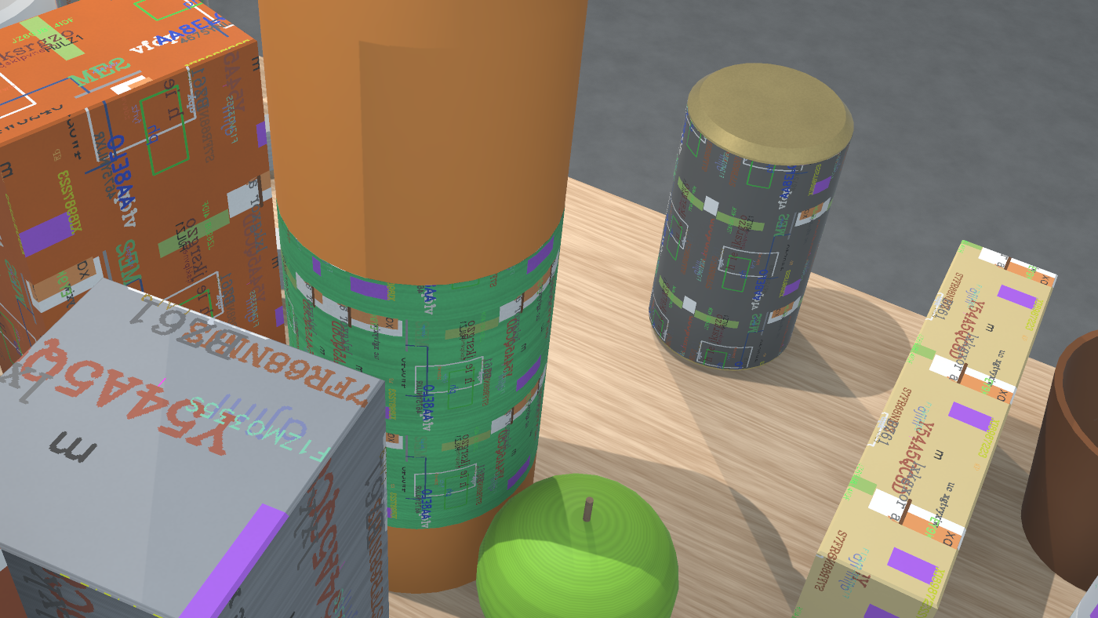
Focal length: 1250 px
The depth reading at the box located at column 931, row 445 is 40.7 centimeters.
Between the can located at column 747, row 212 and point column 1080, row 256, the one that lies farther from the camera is point column 1080, row 256.
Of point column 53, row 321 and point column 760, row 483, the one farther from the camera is point column 760, row 483.
